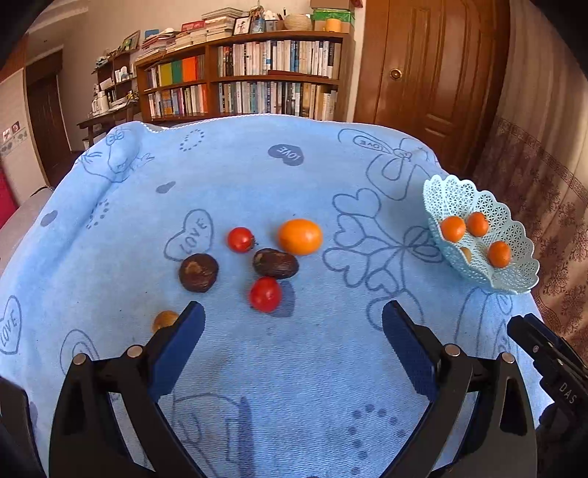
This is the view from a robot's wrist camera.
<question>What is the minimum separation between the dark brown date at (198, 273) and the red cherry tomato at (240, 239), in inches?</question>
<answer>1.1 inches.</answer>
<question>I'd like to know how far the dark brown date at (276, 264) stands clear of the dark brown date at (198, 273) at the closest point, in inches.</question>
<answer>1.3 inches.</answer>
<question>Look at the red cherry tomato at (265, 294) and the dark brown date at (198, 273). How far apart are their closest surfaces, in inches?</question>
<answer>1.5 inches.</answer>
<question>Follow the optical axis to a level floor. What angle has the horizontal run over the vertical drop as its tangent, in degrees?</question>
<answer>42°.</answer>
